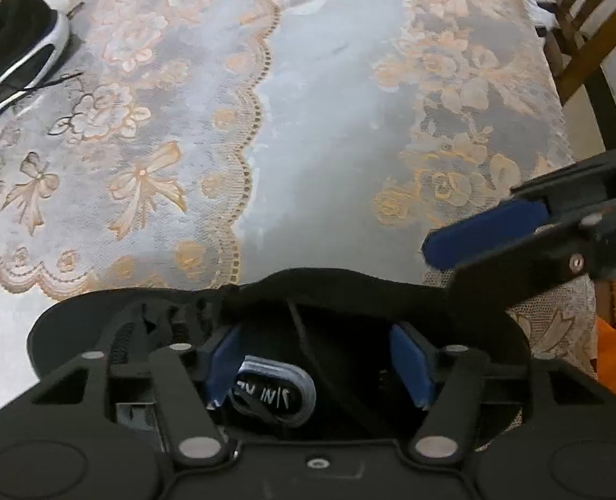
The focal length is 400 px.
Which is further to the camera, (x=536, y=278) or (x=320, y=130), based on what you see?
(x=320, y=130)

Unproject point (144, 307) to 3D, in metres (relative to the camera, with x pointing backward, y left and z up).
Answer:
(-0.194, 0.084, -0.030)

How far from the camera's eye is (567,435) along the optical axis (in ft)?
0.18

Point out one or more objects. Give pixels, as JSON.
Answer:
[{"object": "lace-patterned cloth", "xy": [309, 81]}, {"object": "black sneaker", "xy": [336, 297]}]

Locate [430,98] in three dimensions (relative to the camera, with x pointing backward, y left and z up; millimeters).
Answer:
(-302, -100, 124)

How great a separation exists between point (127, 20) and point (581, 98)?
1.38 m

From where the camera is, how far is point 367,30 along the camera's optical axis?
326 millimetres

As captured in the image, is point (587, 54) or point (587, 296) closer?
point (587, 296)

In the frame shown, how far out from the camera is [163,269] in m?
0.28

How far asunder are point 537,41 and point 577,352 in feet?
0.98

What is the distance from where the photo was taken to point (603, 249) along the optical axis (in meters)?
0.10

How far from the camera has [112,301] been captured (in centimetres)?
21.5

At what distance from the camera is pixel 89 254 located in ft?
0.94

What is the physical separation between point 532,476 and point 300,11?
1.293 ft

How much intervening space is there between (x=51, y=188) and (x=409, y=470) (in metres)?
0.36

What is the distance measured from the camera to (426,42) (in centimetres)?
31.9

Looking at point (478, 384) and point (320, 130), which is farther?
point (320, 130)

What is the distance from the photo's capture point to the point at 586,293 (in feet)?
0.82
